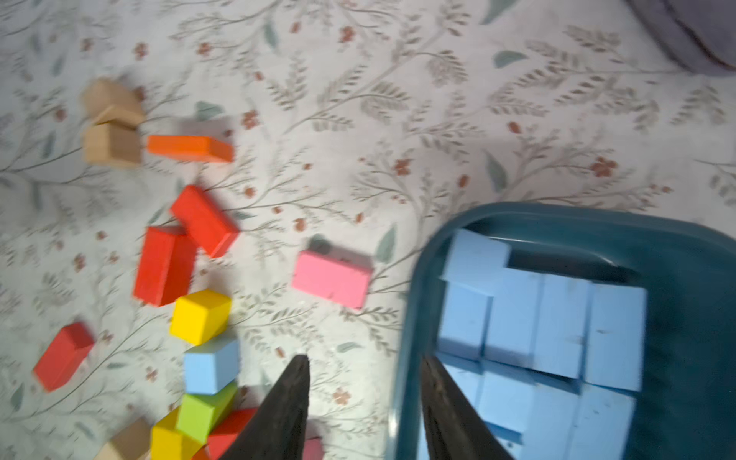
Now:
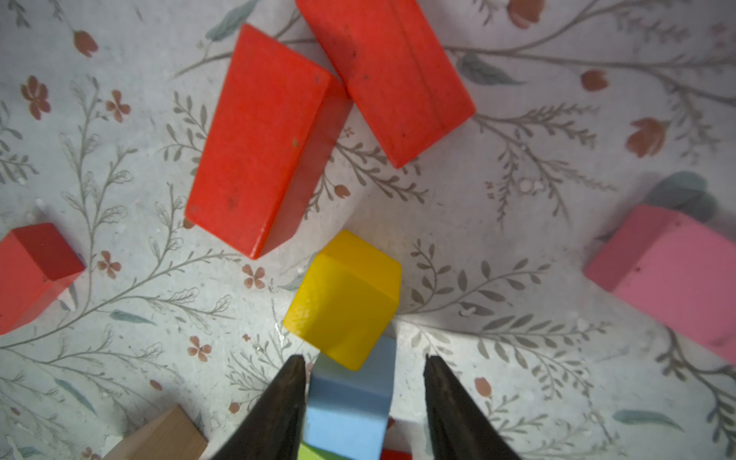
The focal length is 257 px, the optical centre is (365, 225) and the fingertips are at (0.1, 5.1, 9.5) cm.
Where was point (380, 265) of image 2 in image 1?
[215, 298]
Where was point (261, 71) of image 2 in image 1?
[153, 239]
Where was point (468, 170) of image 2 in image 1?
[246, 251]
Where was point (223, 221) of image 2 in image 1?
[146, 295]
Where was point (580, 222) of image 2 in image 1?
[291, 261]
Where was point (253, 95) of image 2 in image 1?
[152, 247]
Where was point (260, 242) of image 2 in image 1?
[160, 299]
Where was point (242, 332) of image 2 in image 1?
[171, 356]
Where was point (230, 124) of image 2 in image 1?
[146, 258]
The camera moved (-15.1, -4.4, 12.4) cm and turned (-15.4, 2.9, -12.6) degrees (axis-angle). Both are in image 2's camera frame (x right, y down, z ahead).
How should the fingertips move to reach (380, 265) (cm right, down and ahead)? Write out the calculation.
Same point in image 1: (215, 298)
Lens distortion: small
Without the rotation = (215, 298) rotated by (15.4, -2.9, 12.6) degrees = (196, 193)
Disparity in x = 196 - 380 = -184 px
Pixels from centre = 196 - 365 = -169 px
Depth = (focal length * move right - pixels from centre * move ahead) / disparity = (257 * (-15.1) - (-169) * 12.4) / (-184) = (-3880.7 - (-2095.6)) / (-184) = -1785.1 / (-184) = 9.7 cm
Right of the camera = (x - centre x) * depth / focal length = (380 - 365) * 9.7 / 257 = 0.6 cm
Down from the camera = (y - centre y) * depth / focal length = (265 - 225) * 9.7 / 257 = 1.5 cm
From the fingertips = (right, down, depth) - fingertips = (0.6, 1.5, 9.7) - (0.1, 5.1, 9.5) = (0.5, -3.6, 0.2) cm
If I closed now, would that point be between the fingertips? no
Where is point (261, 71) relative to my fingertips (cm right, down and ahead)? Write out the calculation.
Same point in image 1: (153, 239)
Lens distortion: small
Without the rotation = (153, 239) rotated by (15.4, -2.9, 12.6) degrees = (129, 115)
Disparity in x = 129 - 261 = -132 px
Pixels from centre = 129 - 365 = -236 px
Depth = (focal length * move right - pixels from centre * move ahead) / disparity = (257 * (-15.1) - (-236) * 12.4) / (-132) = (-3880.7 - (-2926.4)) / (-132) = -954.3 / (-132) = 7.2 cm
Right of the camera ≈ -2.9 cm
Down from the camera ≈ -4.0 cm
From the fingertips = (right, down, depth) - fingertips = (-2.9, -4.0, 7.2) - (0.1, 5.1, 9.5) = (-3.0, -9.1, -2.3) cm
If I closed now, would that point be between the fingertips? no
